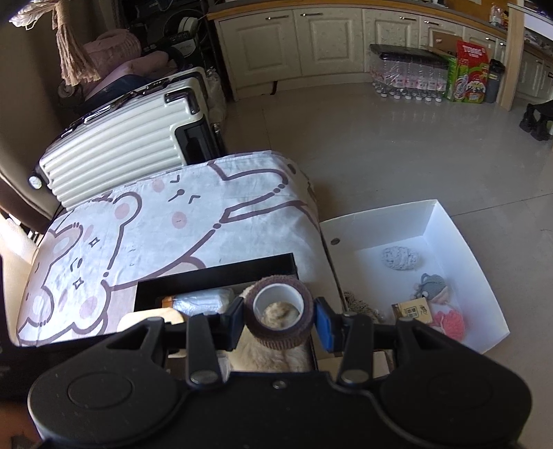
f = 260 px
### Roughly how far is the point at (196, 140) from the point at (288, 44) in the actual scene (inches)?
My estimate is 35.0 inches.

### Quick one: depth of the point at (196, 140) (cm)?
Close to 49.8 centimeters.

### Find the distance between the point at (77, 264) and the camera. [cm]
Approximately 41.0 centimeters.

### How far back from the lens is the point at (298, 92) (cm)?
It's 113.2 centimeters away.

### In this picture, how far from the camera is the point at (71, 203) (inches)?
Roughly 20.6 inches from the viewpoint.

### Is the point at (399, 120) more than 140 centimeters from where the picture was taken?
nope

